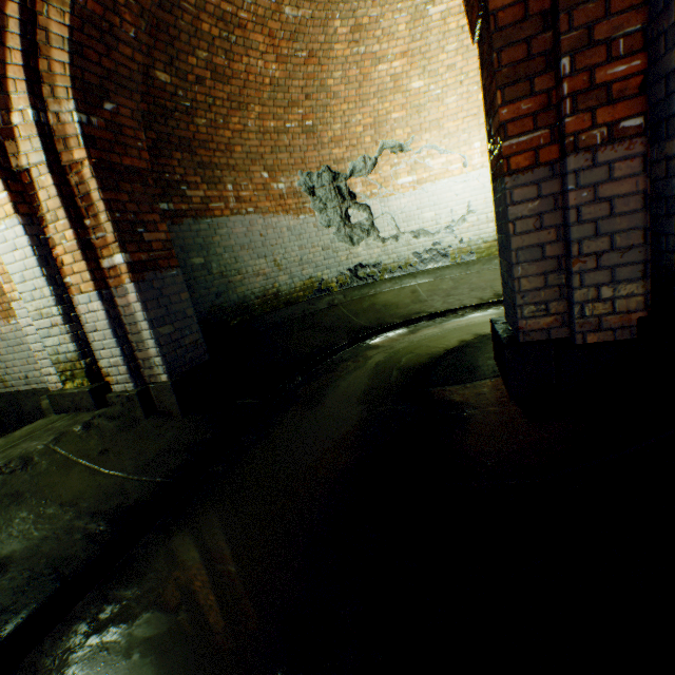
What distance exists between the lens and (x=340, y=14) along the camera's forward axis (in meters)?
4.80

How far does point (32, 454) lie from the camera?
266 centimetres

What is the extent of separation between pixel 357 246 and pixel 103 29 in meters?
4.72

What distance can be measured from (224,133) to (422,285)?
4.38 metres

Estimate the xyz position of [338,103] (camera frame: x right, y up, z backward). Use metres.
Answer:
(0.01, 4.05, -5.86)

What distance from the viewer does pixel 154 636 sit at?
4.94 ft

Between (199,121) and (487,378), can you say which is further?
(199,121)

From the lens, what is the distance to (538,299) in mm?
2236

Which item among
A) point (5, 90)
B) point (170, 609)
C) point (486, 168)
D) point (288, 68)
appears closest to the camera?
point (170, 609)

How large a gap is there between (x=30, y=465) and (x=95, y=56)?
11.1 ft

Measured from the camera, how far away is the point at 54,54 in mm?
2691

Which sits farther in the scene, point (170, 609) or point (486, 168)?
point (486, 168)

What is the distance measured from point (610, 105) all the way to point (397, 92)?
5224 mm

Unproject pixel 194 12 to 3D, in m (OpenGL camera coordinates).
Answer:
(-1.66, 3.78, -3.92)

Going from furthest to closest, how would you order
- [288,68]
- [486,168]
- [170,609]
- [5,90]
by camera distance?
[486,168] → [288,68] → [5,90] → [170,609]

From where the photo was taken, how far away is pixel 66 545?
2.01m

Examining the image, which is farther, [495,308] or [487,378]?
[495,308]

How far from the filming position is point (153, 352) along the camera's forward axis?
3375mm

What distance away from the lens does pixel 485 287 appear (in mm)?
6371

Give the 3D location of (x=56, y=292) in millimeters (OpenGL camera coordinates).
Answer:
(-2655, 423, -3188)

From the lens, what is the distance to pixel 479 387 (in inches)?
108

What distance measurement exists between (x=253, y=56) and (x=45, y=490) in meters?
5.64

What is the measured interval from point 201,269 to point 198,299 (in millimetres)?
446
